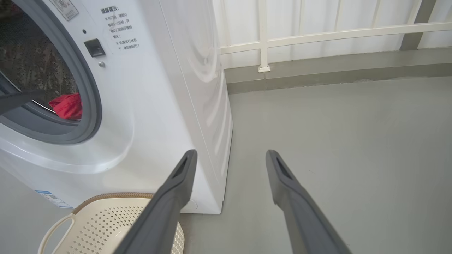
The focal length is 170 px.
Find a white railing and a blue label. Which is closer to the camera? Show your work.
White railing: at (317, 36), depth ≈ 94.4 cm
Blue label: at (49, 198), depth ≈ 53.7 cm
Compare the depths: 53.7 < 94.4
Closer: blue label
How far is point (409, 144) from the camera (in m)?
0.555
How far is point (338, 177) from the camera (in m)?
0.516
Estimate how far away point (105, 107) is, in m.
0.290
